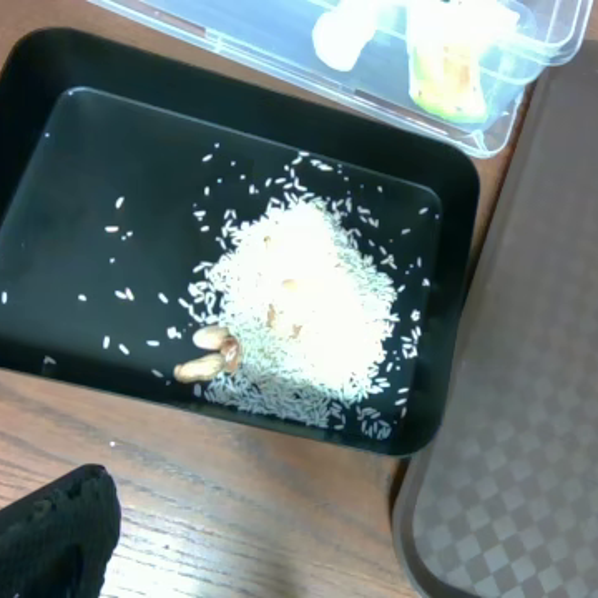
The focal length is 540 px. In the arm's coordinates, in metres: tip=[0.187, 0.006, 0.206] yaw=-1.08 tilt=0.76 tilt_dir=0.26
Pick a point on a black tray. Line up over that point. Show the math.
Black tray: pixel (103, 122)
Spot straight below the gripper: (278, 463)
Error right in the picture ≈ -0.118 m
Error up in the picture ≈ 0.197 m
Picture right, in the arm's axes = (cos(yaw), sin(yaw)) = (cos(-1.08), sin(-1.08)) = (0.471, -0.882)
Picture up, in the arm's axes = (-sin(yaw), cos(yaw)) = (0.882, 0.471)
Move = error right × picture right + error up × picture up = -0.118 × (0.471, -0.882) + 0.197 × (0.882, 0.471) = (0.118, 0.197) m
Goal = tip + move = (0.187, 0.006) + (0.118, 0.197) = (0.305, 0.203) m
Length of the move = √(0.118² + 0.197²) = 0.230 m
Lined up before the move (within 0.02 m)? 0.230 ≥ 0.02, so no
